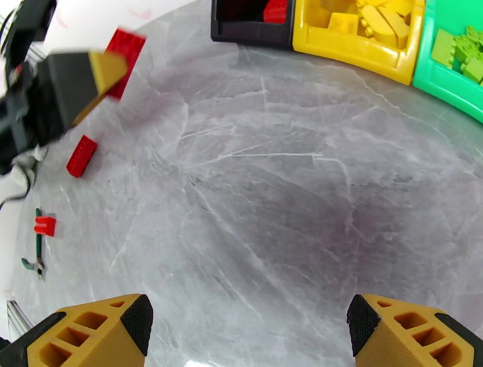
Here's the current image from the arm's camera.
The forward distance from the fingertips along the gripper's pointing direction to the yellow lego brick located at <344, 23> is 215 mm.
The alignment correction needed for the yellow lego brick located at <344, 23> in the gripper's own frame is 102 mm to the right and 140 mm up.
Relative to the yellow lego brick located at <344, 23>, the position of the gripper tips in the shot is lower.
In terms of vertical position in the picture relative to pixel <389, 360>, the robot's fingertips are further up.
